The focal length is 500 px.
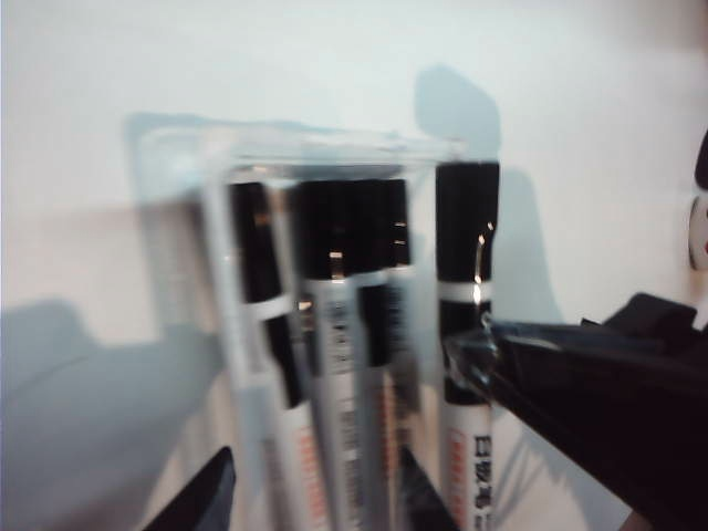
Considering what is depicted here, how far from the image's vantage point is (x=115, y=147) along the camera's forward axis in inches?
4.97

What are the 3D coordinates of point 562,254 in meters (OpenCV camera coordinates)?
(0.123, -0.007, 0.311)

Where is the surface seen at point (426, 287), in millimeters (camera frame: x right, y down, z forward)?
(24, 8, 192)

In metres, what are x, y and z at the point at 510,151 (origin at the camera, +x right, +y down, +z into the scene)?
(0.076, -0.060, 0.260)

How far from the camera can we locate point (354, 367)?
167 millimetres

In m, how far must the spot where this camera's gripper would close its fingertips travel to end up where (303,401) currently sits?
0.059

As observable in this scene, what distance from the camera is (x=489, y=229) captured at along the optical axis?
145 mm

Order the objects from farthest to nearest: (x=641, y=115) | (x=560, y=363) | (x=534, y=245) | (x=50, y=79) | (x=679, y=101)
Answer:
(x=679, y=101), (x=641, y=115), (x=534, y=245), (x=560, y=363), (x=50, y=79)

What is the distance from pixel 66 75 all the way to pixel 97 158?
2.0cm

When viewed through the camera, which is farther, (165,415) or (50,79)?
(165,415)

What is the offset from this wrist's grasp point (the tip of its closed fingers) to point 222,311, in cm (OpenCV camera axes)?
(-3.1, -2.5, 4.9)

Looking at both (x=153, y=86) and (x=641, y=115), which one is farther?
(x=641, y=115)

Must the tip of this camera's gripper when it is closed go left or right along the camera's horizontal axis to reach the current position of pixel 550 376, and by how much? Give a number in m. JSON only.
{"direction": "right", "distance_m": 0.060}

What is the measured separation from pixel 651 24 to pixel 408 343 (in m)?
0.370

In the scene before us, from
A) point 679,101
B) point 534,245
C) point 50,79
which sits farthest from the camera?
point 679,101

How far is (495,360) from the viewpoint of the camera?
0.139m

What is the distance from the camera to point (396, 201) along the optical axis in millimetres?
175

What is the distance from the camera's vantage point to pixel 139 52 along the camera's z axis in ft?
0.423

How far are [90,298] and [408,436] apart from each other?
0.119m

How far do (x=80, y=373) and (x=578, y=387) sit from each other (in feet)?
0.419

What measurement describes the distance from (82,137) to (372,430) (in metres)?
0.124

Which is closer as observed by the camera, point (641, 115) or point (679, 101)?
point (641, 115)

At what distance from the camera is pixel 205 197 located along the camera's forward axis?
14.3 centimetres

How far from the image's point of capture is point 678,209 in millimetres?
484

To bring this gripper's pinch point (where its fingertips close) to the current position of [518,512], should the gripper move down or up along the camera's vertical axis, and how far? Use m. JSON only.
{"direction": "down", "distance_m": 0.105}

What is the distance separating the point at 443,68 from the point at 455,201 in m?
0.099

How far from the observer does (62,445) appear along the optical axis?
0.122m
